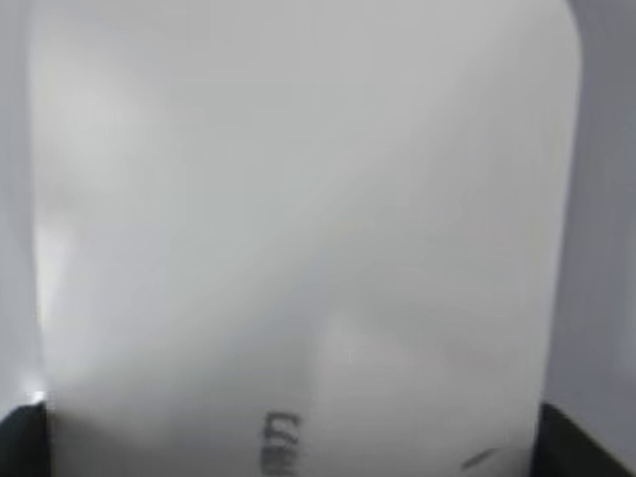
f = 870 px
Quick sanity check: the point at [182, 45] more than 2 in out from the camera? Yes.
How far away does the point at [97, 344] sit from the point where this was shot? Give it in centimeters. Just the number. 10
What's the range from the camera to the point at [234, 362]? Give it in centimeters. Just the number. 10
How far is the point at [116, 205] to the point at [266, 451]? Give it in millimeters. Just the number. 34
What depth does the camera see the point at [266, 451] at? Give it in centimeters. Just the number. 11
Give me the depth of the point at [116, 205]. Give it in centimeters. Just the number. 10
